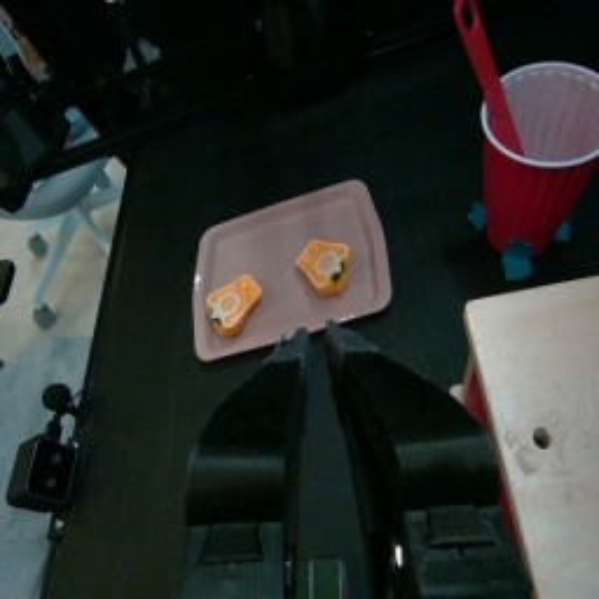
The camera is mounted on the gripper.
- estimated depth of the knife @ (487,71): 0.312 metres
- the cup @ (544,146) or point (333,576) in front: Point (333,576)
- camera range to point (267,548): 0.068 metres
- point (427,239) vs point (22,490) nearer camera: Point (22,490)
